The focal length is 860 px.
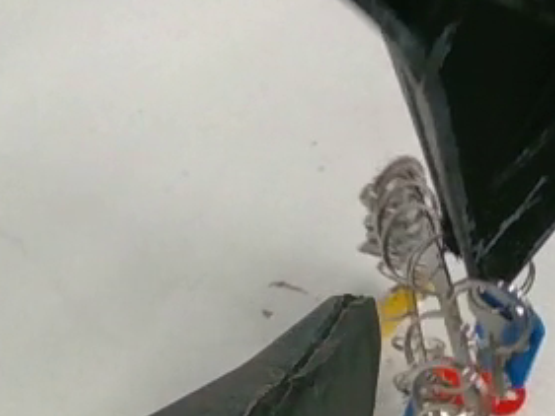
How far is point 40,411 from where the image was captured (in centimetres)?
40.5

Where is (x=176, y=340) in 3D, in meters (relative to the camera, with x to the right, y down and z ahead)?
(-0.043, 0.061, 0.418)

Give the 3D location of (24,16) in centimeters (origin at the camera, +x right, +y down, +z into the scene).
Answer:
(-14.0, -11.1, 54.8)

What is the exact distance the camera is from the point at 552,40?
0.560 ft

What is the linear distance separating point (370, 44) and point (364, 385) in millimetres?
401

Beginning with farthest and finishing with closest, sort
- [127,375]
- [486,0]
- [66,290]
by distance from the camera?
[66,290] > [127,375] > [486,0]

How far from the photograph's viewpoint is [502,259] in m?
0.215

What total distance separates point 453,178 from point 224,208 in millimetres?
269

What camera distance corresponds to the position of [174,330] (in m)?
0.421

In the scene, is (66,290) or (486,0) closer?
(486,0)

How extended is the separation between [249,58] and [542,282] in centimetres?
21.8

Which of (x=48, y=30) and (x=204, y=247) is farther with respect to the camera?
(x=48, y=30)

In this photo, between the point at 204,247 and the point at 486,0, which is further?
the point at 204,247

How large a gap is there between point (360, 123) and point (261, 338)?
0.139 meters

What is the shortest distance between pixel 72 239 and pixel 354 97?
0.543 feet

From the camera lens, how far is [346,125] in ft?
1.590

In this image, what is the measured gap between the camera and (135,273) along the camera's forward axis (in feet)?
1.450

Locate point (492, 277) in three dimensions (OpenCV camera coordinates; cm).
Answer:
(5.6, 1.8, 22.0)

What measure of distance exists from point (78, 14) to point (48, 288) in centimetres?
18.5

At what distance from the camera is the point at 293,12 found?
538 mm

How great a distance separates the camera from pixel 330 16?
53.4 cm

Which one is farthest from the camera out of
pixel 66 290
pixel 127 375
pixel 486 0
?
pixel 66 290

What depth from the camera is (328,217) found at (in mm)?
450
